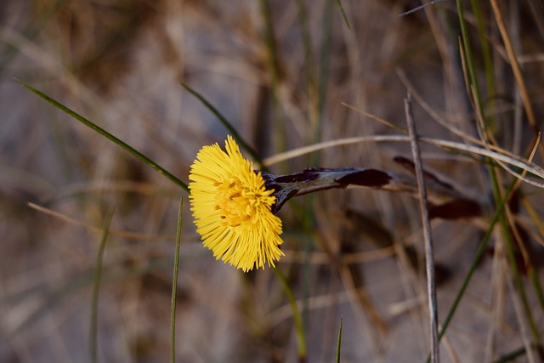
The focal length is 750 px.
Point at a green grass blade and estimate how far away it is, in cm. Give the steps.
Position in the image: (107, 136)
Edge pixels: (19, 82), (187, 187)
Span in the image = √((187 − 19)² + (187 − 82)²) = 198 px
Real span ≈ 3.6 cm
Distance = focal length × real span ÷ span in the image = 750 × 3.6 ÷ 198 = 13.6 cm
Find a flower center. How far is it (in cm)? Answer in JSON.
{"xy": [235, 202], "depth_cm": 12.9}
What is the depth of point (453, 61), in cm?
17.8
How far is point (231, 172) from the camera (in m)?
0.131
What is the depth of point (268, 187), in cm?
12.9
